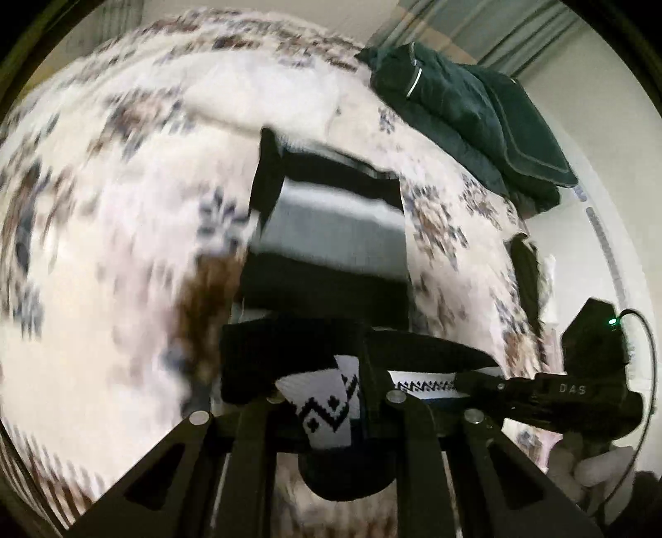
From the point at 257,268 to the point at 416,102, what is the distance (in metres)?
0.619

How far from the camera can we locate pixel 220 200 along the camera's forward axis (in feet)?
0.875

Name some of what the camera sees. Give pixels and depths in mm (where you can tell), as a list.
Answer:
- white floral blanket [124,207]: 203 mm
- small knitted garment [331,232]
- dark green folded garment [468,116]: 532 mm

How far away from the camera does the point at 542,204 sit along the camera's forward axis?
2.169 ft

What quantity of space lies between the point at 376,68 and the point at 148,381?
914 mm

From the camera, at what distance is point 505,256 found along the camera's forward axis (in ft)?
1.802

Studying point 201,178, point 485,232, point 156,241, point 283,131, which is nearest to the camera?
point 156,241

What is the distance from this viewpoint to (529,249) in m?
0.530

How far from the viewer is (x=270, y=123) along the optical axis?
32.0 centimetres

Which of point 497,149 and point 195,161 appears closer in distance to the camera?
point 195,161

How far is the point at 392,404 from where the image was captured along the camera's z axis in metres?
0.076

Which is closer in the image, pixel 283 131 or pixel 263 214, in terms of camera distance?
pixel 263 214

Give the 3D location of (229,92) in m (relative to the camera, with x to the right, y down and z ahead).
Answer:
(-0.161, -0.292, 0.295)

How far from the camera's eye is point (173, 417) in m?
0.165

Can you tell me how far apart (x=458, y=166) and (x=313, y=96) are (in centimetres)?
45.8

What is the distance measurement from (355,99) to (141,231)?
54.0 centimetres

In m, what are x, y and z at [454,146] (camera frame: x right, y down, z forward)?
(0.346, -0.372, 0.584)

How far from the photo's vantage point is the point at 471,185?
602 millimetres
